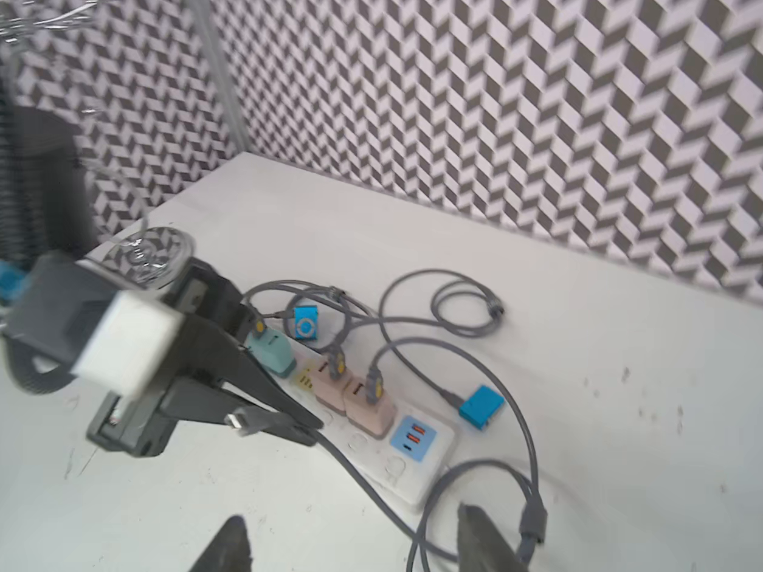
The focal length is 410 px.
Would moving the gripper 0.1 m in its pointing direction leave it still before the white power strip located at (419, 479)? Yes
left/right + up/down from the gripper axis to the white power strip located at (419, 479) You'd move 3.1 in to the right and 8.1 in down.
